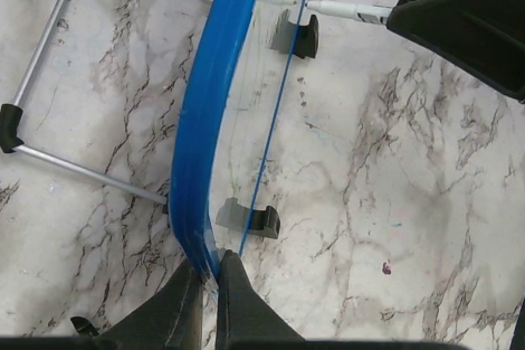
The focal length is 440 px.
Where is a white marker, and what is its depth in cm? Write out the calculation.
Location: (361, 12)
Edges: (306, 7), (388, 16)
Size in the image = √((388 − 306)² + (16 − 7)²) = 82 px
Physical size ≈ 4.8 cm
Depth = focal length × physical size ÷ size in the image = 440 × 4.8 ÷ 82 = 25.8 cm
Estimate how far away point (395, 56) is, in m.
0.367
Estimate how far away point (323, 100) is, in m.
0.329
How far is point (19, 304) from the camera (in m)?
0.230
